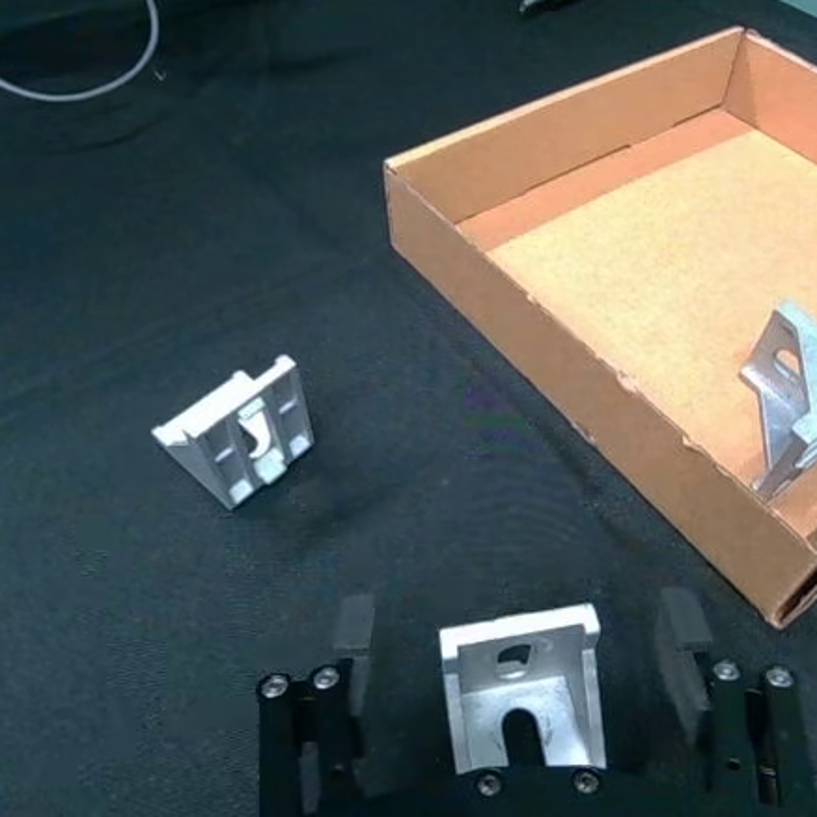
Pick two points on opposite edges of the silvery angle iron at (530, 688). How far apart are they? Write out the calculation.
True size ~ 3.6 cm
Edge pixels: (445, 693), (600, 684)
Size in the image = sqrt((600 - 445)**2 + (693 - 684)**2) = 155 px
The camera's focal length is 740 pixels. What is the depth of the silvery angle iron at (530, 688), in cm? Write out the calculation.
Depth = focal length * true size / size in the image = 740 * 3.6 / 155 = 17.2 cm
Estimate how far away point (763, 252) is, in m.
0.30
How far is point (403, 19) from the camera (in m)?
0.43
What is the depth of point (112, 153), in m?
0.34
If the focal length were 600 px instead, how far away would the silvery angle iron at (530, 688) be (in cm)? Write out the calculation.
Depth = focal length * true size / size in the image = 600 * 3.6 / 155 = 13.9 cm
